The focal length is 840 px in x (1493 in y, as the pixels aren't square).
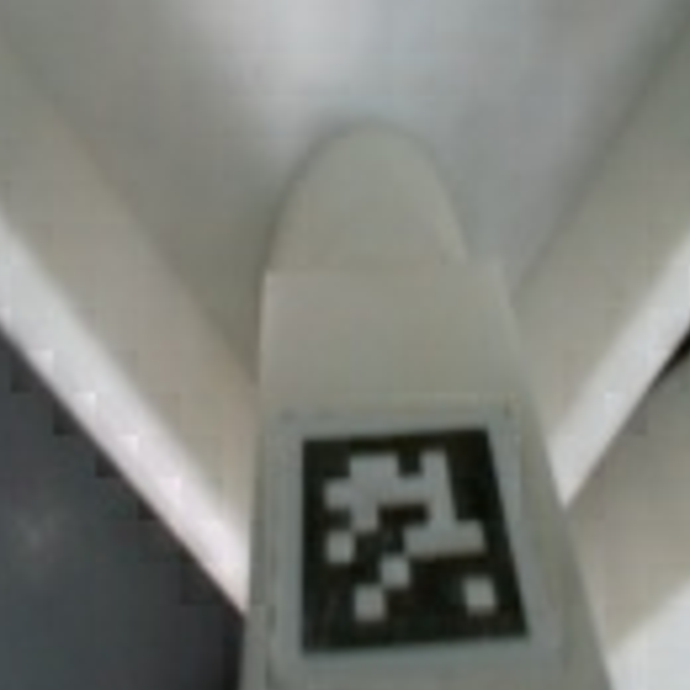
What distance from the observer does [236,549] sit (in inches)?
4.60

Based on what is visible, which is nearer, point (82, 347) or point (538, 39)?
point (82, 347)

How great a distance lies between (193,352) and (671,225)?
2.82 inches

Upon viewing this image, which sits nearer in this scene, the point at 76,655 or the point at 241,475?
the point at 241,475

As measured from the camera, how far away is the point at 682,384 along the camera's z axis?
14.3 cm

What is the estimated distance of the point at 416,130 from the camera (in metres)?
0.13

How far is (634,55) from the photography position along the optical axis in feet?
0.43

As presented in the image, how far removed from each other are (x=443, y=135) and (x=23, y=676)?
3.74 inches

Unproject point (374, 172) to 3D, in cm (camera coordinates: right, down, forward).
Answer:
(0.4, -1.5, 12.7)

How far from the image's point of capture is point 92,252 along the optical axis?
0.12m

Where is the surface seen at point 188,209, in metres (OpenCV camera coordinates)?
(-0.025, -0.012, 0.133)

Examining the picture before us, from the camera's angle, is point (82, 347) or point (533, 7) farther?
point (533, 7)

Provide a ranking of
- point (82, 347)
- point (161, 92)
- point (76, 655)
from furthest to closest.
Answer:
point (76, 655) > point (161, 92) > point (82, 347)

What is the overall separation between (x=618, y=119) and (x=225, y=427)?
0.07 meters

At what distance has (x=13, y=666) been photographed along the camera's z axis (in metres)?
0.16

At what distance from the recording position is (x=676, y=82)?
0.13 meters

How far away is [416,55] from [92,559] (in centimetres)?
7.6

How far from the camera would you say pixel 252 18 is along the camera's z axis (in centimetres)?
12.7

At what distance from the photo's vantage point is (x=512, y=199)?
136 mm

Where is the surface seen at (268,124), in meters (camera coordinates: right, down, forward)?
(-0.012, -0.019, 0.130)

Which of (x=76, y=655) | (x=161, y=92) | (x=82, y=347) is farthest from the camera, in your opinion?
(x=76, y=655)

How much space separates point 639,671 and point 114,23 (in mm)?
98

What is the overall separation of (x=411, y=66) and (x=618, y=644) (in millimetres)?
60
